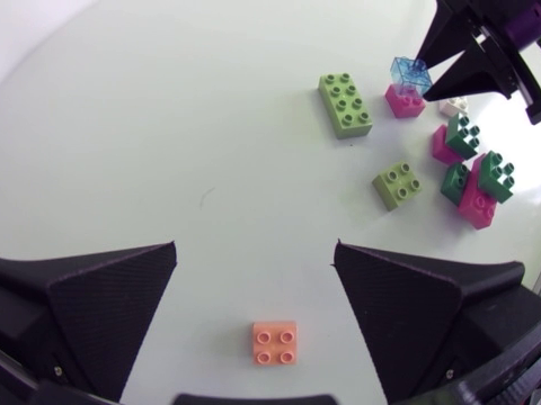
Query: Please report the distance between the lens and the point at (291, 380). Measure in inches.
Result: It's roughly 6.7 in from the lens.
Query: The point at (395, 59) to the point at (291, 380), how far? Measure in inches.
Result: I get 11.1 in.
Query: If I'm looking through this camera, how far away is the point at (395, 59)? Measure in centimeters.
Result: It's roughly 17.9 cm from the lens.
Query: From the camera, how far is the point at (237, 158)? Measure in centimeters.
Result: Maybe 21.9 cm.
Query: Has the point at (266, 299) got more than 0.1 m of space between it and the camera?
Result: Yes.
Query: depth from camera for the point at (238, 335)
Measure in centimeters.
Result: Roughly 18.1 cm.
